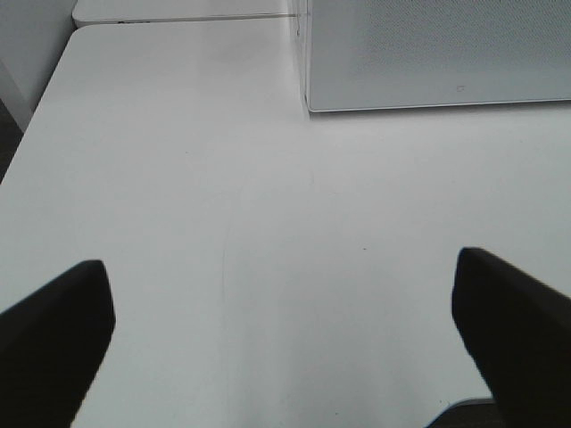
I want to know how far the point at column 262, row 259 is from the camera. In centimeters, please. Roughly 42.0 cm
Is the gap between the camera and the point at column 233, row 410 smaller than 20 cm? No
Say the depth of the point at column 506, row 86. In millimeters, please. Roughly 514 mm
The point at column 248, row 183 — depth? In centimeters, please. Roughly 48.1 cm
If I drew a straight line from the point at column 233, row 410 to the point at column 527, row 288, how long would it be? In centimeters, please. Roughly 29.5 cm
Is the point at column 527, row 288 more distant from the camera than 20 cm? No
